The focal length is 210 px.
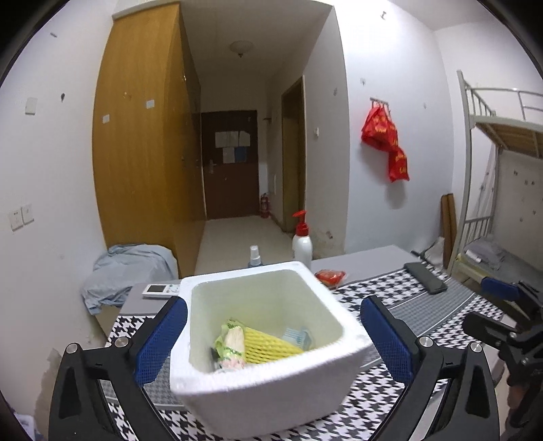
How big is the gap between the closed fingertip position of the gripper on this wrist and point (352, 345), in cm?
9.3

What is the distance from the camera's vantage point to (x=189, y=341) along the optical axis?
0.162 metres

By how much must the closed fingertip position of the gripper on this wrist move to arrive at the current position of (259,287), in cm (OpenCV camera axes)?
(-1.8, 3.7, 15.4)

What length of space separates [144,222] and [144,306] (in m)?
1.058

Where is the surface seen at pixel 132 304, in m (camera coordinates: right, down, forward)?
(-0.363, 0.177, 0.430)

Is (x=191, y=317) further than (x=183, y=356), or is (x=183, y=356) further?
(x=191, y=317)

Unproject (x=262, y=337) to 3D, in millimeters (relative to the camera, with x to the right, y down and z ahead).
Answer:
(-15, 139, 263)

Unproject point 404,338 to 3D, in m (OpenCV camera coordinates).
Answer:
(0.055, 0.043, 0.067)

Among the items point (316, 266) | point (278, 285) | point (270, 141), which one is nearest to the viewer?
point (278, 285)

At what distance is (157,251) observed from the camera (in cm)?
125.7

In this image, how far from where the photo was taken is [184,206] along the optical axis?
6.063ft

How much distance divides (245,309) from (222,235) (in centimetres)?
293.0

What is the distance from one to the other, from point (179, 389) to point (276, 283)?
0.199 m

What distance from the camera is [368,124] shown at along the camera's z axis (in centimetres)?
122.1

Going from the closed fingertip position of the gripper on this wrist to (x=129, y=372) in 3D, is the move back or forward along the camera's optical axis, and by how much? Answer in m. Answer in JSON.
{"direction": "back", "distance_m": 0.082}

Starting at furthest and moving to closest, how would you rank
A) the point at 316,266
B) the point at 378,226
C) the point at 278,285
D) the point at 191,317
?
the point at 378,226, the point at 316,266, the point at 278,285, the point at 191,317

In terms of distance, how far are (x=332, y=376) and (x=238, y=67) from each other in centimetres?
353.3

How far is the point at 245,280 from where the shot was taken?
0.907 ft

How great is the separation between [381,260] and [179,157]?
175.2 centimetres

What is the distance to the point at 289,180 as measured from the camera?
9.464ft

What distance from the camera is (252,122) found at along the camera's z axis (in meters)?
3.474

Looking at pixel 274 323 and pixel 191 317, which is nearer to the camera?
pixel 191 317

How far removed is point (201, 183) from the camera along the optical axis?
3.532m

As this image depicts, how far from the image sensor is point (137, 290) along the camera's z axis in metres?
0.488

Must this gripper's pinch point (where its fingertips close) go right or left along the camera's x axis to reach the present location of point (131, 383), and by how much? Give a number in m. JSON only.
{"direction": "left", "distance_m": 0.047}

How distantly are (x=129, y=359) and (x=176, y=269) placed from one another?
4.737 feet

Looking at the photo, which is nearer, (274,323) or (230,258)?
(274,323)
